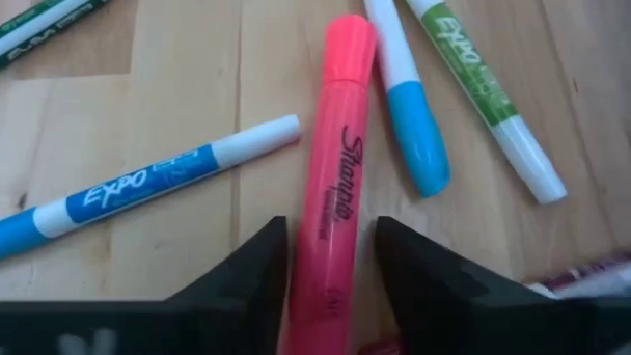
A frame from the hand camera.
how much to move the arm left or right and up or down so it lines up with the green marker seen at column 525, row 156
Answer:
Right 2.5 inches, then up 0.9 inches
Determine how far the end effector tips are from the light-blue marker seen at column 25, row 230.
Answer:
3.8 inches
How much more forward travel do the fingers need to be level with the green marker seen at column 525, row 156?
Answer:
0.3 inches
